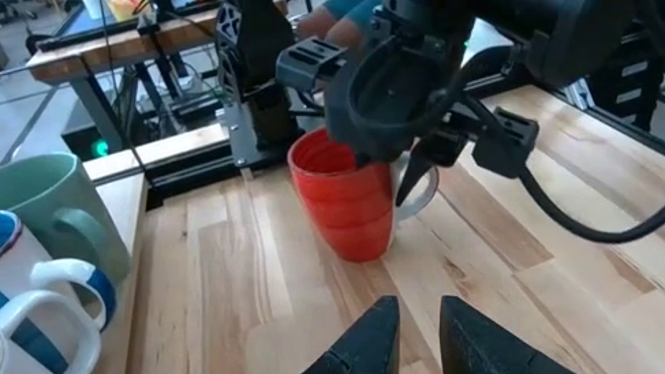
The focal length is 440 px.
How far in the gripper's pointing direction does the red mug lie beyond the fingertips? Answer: About 0.237 m
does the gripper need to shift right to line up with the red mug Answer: No
